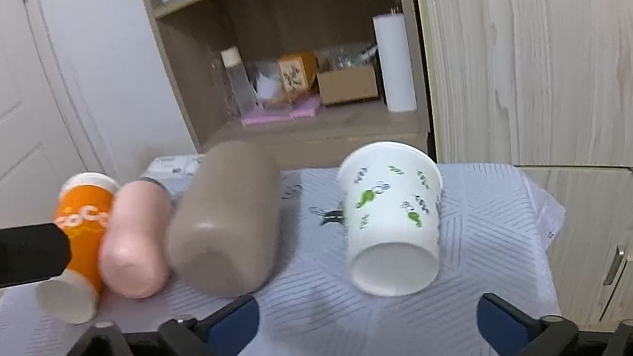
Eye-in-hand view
**To give the pink cup @ (132, 263) more sideways clearance from the paper cup @ (392, 185), which way should the pink cup @ (132, 263) be slid in the image, right or left?**
Left

**If this photo were rotated 180 degrees, which would then sit nearer the top edge, the orange cup @ (67, 296) or the paper cup @ (392, 185)?**
The orange cup

**Which side of the paper cup @ (392, 185) is the pink cup @ (132, 263) on, left or right?**
Left

**To blur out the orange cup @ (67, 296) for privacy, which half of the image should I blur, right or left?**
Left

